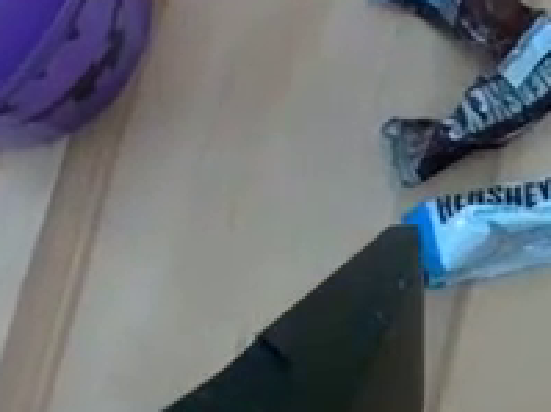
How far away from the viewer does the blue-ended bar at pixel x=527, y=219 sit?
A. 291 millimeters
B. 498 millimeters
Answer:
A.
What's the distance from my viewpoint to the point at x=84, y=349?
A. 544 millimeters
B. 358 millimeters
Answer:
B.
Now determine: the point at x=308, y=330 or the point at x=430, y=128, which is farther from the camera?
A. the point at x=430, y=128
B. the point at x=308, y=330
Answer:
A.
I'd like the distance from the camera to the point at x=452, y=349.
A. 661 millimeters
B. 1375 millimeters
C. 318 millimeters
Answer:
C.
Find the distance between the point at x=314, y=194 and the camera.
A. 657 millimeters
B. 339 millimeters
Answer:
B.
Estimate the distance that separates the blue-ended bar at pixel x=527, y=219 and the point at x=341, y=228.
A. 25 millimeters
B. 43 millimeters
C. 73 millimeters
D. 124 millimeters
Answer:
C.
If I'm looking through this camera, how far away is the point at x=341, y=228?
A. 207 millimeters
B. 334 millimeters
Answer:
B.
